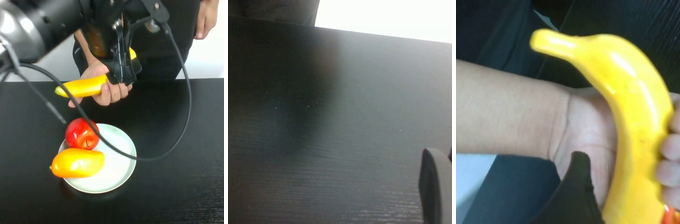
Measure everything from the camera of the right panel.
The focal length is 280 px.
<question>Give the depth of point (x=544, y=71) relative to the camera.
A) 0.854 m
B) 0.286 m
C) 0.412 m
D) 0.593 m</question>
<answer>C)</answer>
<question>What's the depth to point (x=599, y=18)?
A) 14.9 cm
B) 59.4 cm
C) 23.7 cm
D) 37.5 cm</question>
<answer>D)</answer>
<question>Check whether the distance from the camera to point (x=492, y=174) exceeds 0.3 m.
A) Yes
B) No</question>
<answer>A)</answer>
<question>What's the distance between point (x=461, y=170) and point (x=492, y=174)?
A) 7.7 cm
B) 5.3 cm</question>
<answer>B)</answer>
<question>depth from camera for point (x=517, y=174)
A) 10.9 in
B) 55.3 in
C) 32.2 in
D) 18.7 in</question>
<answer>D)</answer>
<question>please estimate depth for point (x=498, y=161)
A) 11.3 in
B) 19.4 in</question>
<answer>B)</answer>
